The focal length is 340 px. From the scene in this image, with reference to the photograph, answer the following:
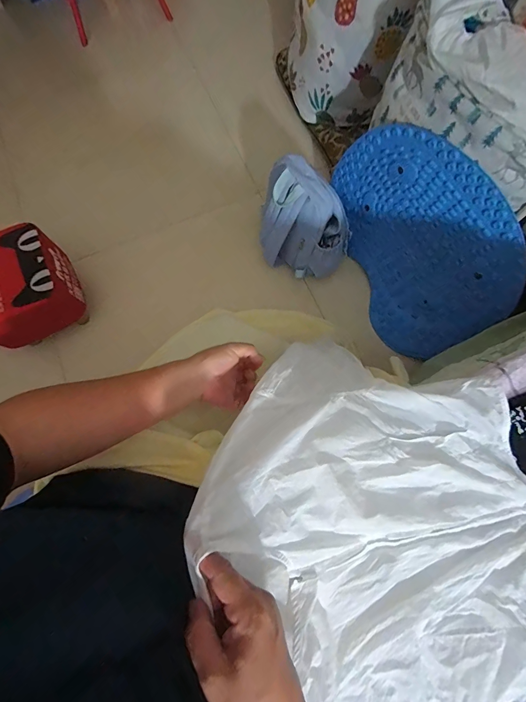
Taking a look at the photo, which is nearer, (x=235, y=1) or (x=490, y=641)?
(x=490, y=641)

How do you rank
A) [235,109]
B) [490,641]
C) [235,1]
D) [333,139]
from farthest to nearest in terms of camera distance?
[235,109] → [235,1] → [333,139] → [490,641]

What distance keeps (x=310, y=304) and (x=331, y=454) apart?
2.465ft

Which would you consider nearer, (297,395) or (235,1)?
(297,395)

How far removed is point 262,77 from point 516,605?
84.23 inches

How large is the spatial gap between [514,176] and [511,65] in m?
0.186

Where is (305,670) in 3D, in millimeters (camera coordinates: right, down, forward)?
(42, 316, 334)

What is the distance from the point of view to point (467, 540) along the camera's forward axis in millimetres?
439

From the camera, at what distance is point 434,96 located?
2.326ft

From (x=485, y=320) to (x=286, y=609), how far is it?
0.799m

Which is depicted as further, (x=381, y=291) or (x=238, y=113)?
(x=238, y=113)

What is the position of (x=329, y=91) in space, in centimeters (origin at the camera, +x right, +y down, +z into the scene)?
(21.9, -85.7, 111.4)

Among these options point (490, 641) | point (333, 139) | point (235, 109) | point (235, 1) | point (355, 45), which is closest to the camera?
point (490, 641)

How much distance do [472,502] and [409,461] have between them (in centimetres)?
10.8

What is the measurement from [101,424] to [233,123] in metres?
2.014

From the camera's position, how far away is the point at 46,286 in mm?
860

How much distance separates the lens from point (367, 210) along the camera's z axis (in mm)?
1008

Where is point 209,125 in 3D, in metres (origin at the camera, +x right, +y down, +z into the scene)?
(-0.306, -1.282, 1.920)

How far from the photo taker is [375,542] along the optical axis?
0.424 metres

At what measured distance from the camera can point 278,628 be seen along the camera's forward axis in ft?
0.848

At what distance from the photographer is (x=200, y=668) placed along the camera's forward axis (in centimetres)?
23.7

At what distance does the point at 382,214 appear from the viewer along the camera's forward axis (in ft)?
3.184

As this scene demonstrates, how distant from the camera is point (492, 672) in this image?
400 mm
